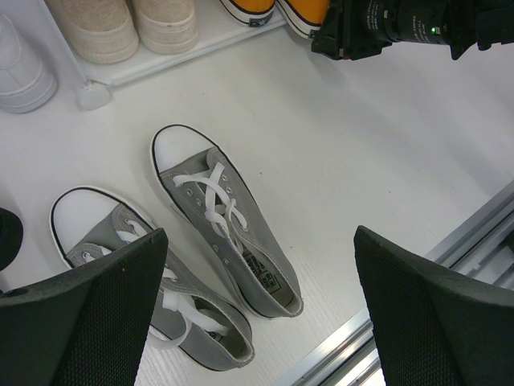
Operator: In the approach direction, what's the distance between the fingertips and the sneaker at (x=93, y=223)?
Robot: 95 mm from the fingertips.
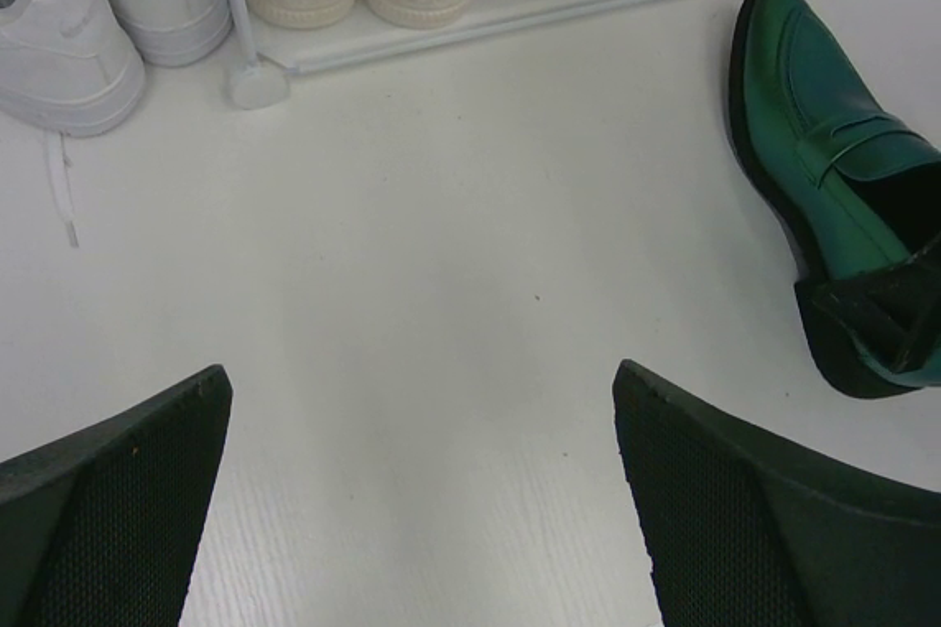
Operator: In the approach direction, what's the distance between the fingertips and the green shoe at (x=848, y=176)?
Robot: 225 mm from the fingertips.
